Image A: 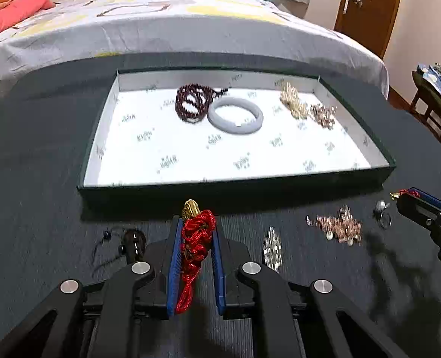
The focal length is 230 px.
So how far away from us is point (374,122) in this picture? 361 millimetres or so.
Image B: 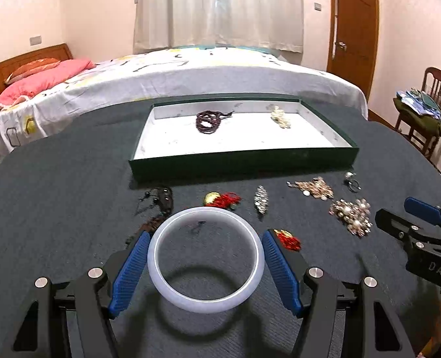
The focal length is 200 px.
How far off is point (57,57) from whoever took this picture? About 1247 millimetres.
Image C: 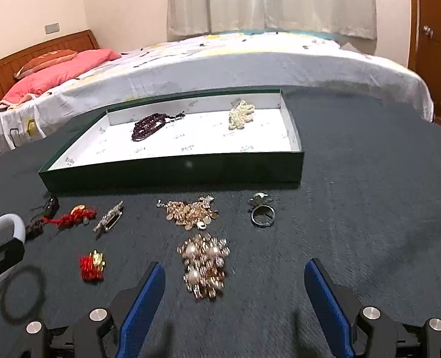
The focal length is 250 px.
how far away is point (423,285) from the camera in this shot About 119 millimetres from the camera.
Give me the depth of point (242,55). 558 millimetres or so.
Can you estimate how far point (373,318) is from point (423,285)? About 117 millimetres.
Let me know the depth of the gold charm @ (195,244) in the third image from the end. Somewhere near 113 millimetres.
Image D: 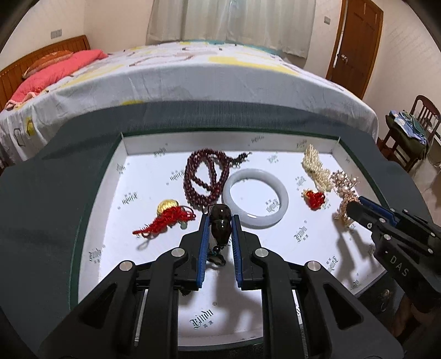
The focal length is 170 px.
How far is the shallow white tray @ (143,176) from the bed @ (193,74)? Roughly 300 millimetres in a straight line.
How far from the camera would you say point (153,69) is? I'd estimate 340 millimetres.
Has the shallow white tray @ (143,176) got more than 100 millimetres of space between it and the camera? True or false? True
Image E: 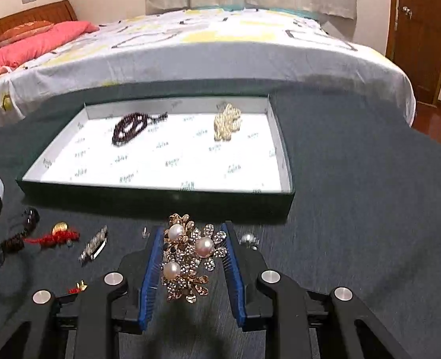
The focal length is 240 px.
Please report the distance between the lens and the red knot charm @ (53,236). 202 millimetres.
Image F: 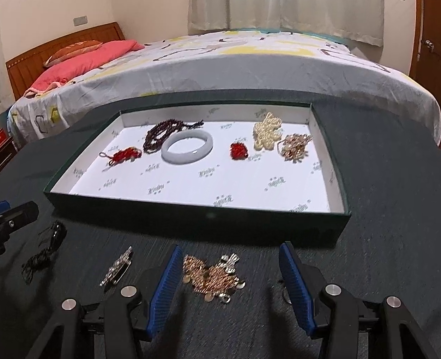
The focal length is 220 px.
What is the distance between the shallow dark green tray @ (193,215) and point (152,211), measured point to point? Looks like 37 millimetres.
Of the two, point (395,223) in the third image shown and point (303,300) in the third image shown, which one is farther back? Point (395,223) in the third image shown is the farther one.
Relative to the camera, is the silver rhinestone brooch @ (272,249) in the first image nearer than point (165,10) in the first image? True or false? True
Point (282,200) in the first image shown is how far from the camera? About 211 millimetres from the camera.
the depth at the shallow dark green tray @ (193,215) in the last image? Depth: 166 millimetres.
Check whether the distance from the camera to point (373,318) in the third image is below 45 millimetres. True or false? False
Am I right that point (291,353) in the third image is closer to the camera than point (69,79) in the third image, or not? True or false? True
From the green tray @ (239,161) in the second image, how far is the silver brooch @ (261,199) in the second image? I'd say 54 millimetres.
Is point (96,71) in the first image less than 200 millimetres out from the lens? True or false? False
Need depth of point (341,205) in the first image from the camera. About 216 millimetres from the camera.
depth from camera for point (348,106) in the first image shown Roughly 295 millimetres.
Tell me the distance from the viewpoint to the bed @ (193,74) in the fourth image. I'd say 351 millimetres.
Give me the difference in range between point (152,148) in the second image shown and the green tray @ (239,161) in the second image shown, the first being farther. by 59 millimetres
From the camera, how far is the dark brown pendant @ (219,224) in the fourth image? The dark brown pendant @ (219,224) in the fourth image sits about 113 millimetres away.
